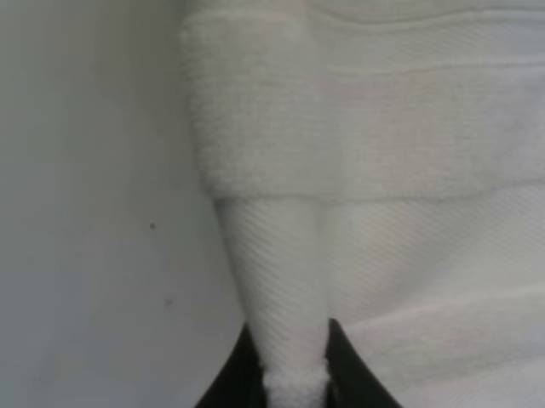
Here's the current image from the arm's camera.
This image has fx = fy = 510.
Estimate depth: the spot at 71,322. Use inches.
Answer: 6.8
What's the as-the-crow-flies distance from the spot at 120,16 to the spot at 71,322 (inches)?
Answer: 3.9
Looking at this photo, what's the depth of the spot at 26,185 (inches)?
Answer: 6.3
